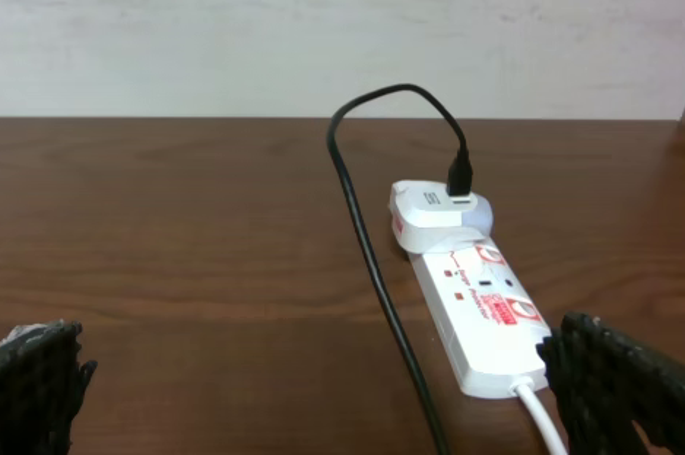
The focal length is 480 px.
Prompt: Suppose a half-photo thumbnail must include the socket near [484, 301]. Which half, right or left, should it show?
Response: right

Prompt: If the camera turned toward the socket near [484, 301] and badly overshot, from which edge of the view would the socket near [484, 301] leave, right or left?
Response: left

